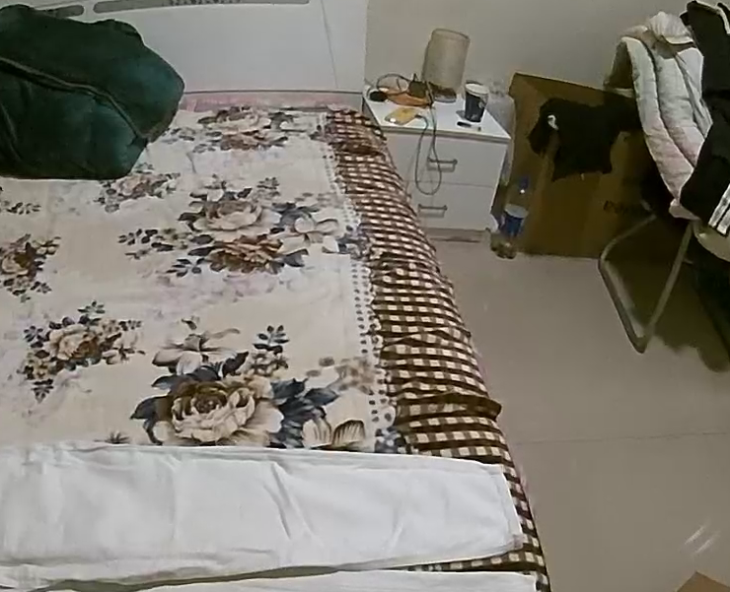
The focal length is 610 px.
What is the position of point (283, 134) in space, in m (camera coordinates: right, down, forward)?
(-0.197, -0.425, 1.543)

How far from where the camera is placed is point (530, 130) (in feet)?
6.126

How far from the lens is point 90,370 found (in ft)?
2.715

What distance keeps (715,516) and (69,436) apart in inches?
58.54

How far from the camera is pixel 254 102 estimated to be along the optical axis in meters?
1.710

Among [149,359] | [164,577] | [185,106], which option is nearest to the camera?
[164,577]

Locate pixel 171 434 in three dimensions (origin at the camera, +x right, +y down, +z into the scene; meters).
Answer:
(-0.254, 0.179, 0.758)

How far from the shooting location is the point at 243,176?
1.333 metres

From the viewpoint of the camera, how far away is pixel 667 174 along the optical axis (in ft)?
5.034

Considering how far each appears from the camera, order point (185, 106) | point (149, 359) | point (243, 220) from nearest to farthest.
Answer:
1. point (149, 359)
2. point (243, 220)
3. point (185, 106)

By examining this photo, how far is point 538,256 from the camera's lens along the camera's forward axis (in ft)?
6.755

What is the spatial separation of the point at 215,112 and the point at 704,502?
1.669 meters

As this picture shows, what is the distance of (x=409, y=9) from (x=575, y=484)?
146.8 centimetres

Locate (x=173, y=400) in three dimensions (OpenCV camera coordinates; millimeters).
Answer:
(-264, 141, 804)

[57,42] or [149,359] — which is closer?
[149,359]

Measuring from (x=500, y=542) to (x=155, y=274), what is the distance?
0.715 m

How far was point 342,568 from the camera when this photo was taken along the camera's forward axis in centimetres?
64.4

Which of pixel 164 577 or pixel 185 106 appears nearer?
pixel 164 577

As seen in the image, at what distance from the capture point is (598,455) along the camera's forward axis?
1.424 metres

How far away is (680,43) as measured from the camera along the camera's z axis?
4.795 feet

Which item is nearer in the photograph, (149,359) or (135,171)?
(149,359)

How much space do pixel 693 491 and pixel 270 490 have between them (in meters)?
1.221

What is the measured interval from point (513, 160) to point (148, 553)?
1656mm
